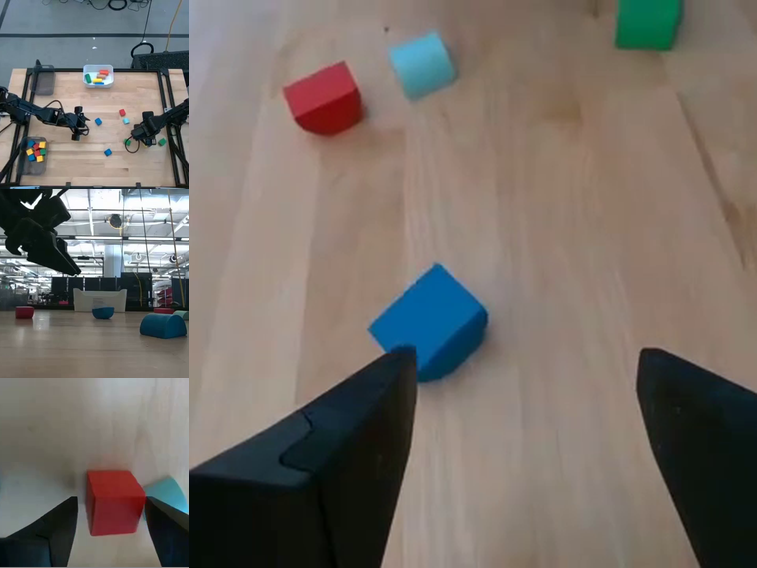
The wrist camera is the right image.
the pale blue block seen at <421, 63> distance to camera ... 281 millimeters
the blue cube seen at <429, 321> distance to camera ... 192 millimeters
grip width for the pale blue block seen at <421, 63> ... 32 millimeters
